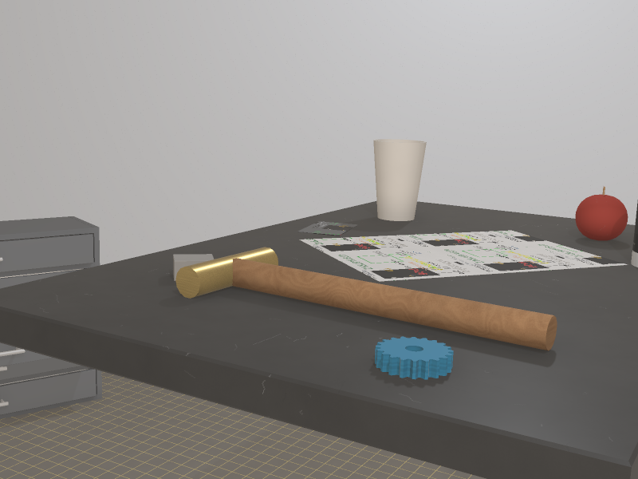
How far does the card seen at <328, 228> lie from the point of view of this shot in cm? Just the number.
101.9
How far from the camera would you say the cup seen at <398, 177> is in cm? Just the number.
108.4
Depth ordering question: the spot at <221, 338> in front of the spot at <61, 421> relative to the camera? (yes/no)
Yes
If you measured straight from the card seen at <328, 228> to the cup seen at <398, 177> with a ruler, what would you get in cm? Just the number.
13.4
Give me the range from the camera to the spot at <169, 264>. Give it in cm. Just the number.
79.5
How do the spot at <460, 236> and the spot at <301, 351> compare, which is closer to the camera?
spot at <301, 351>
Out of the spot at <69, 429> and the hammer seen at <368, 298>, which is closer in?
hammer seen at <368, 298>
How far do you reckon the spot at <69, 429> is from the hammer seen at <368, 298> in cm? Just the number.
192.4
